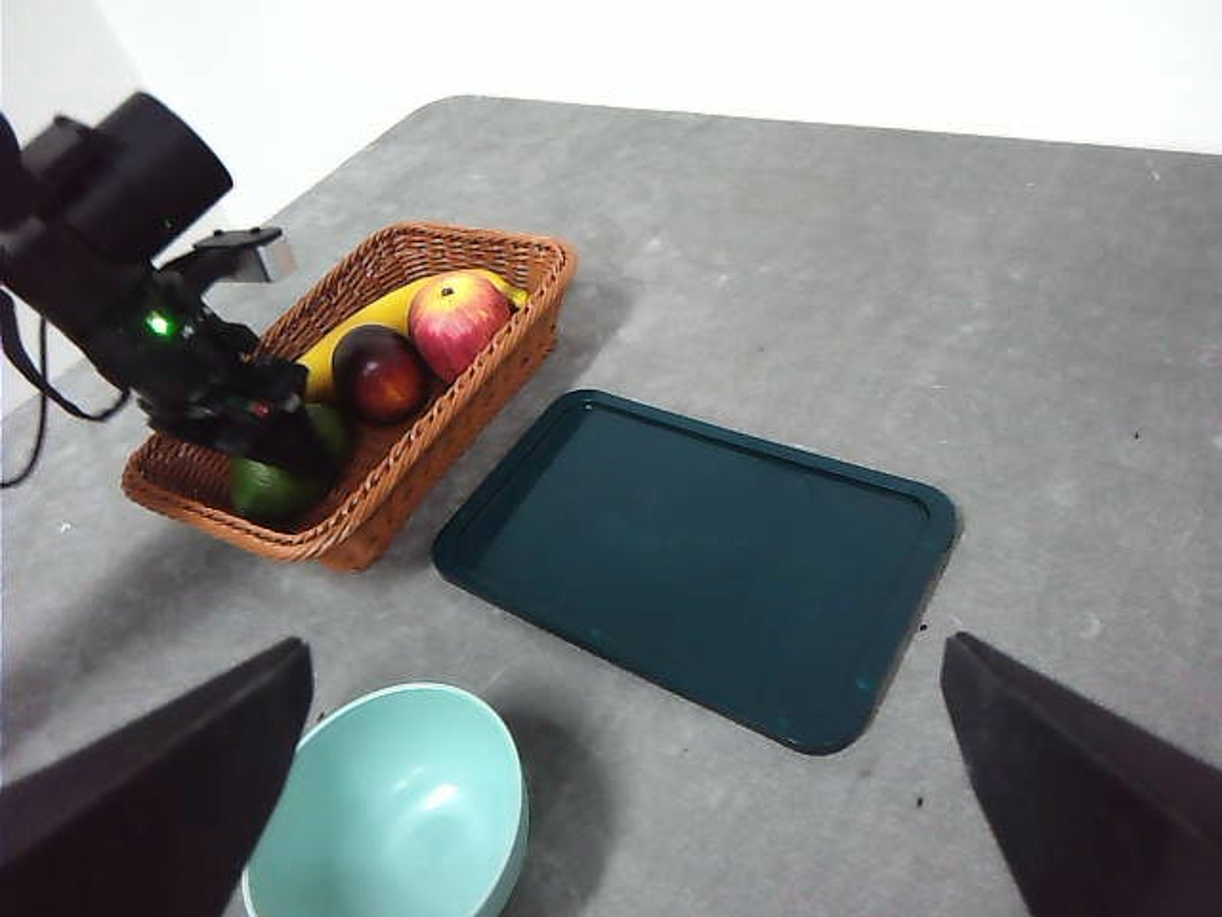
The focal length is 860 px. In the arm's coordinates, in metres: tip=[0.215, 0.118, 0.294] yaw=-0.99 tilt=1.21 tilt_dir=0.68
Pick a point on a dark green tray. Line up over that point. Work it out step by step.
Dark green tray: at (695, 554)
Where the gripper would land: below the picture
Error right in the picture ≈ -0.027 m
Error up in the picture ≈ 0.241 m
Picture right, in the arm's axes = (cos(yaw), sin(yaw)) = (cos(-0.99), sin(-0.99)) = (0.549, -0.836)
Picture up, in the arm's axes = (-sin(yaw), cos(yaw)) = (0.836, 0.549)
Move = error right * picture right + error up * picture up = -0.027 * (0.549, -0.836) + 0.241 * (0.836, 0.549) = (0.187, 0.155) m
Goal = tip + move = (0.215, 0.118) + (0.187, 0.155) = (0.402, 0.273) m
Length of the move = sqrt(0.187^2 + 0.155^2) = 0.243 m
Lined up before moving (within 0.02 m)? 0.243 >= 0.02, so no
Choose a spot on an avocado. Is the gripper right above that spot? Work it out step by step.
Avocado: at (273, 491)
Where the gripper would land: below the picture
Error right in the picture ≈ -0.270 m
Error up in the picture ≈ 0.297 m
Picture right, in the arm's axes = (cos(yaw), sin(yaw)) = (cos(-0.99), sin(-0.99)) = (0.549, -0.836)
Picture up, in the arm's axes = (-sin(yaw), cos(yaw)) = (0.836, 0.549)
Move = error right * picture right + error up * picture up = -0.270 * (0.549, -0.836) + 0.297 * (0.836, 0.549) = (0.100, 0.389) m
Goal = tip + move = (0.215, 0.118) + (0.100, 0.389) = (0.315, 0.507) m
Length of the move = sqrt(0.100^2 + 0.389^2) = 0.402 m
Lined up (within 0.02 m)? 0.402 >= 0.02, so no
